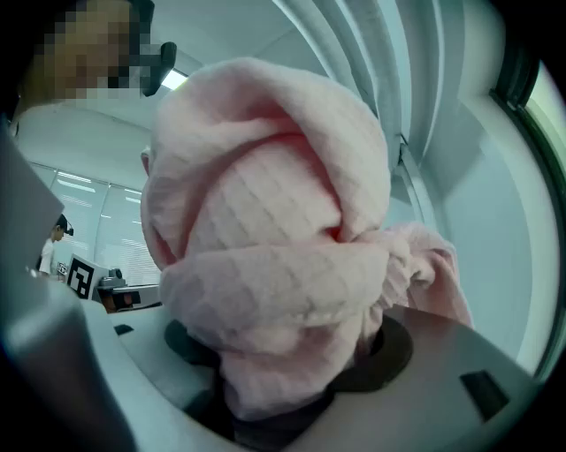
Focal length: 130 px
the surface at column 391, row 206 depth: 1183 millimetres
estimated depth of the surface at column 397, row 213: 1140 millimetres
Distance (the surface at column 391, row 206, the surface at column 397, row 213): 98 millimetres
